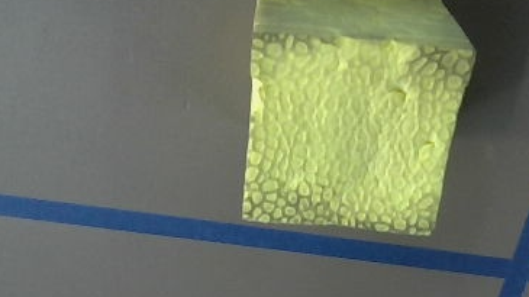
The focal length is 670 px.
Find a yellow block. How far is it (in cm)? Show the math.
Location: (354, 105)
Edge pixels: (251, 95), (458, 113)
Span in the image = √((458 - 251)² + (113 - 95)²) = 208 px
Actual span ≈ 5.6 cm
Distance from the camera = focal length × actual span / span in the image = 670 × 5.6 / 208 = 18.0 cm
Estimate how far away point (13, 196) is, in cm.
26.4
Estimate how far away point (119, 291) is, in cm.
28.4
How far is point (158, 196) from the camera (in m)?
0.26
